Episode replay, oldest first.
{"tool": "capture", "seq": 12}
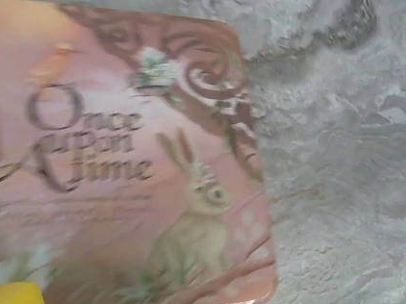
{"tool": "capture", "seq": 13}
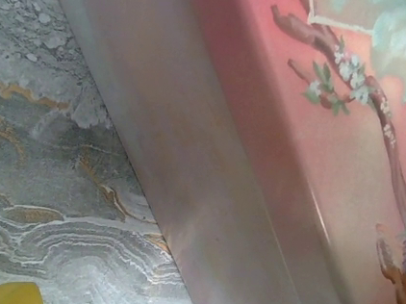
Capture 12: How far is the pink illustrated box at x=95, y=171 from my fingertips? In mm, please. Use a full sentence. Measured from the fingertips, the pink illustrated box at x=95, y=171 is 117 millimetres away.
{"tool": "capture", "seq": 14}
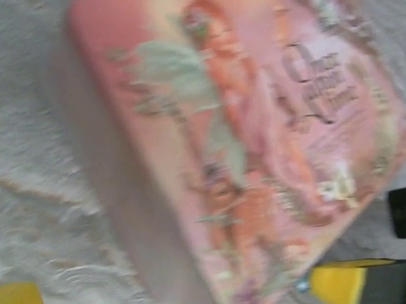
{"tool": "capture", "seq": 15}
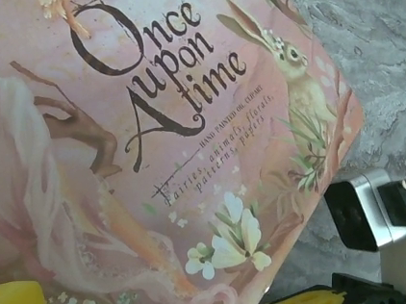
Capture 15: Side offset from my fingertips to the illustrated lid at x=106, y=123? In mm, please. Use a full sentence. The lateral offset of the illustrated lid at x=106, y=123 from the gripper fingertips is 38 millimetres to the left.
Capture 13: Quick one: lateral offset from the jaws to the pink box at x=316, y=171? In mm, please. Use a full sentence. Relative to the jaws, the side-to-side position of the pink box at x=316, y=171 is 17 millimetres to the right.
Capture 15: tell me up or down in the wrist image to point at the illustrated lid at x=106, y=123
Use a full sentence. In the camera picture, the vertical way to aim at the illustrated lid at x=106, y=123 is up.
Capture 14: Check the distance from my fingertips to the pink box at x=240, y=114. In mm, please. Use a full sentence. The pink box at x=240, y=114 lies roughly 125 millimetres from the fingertips.
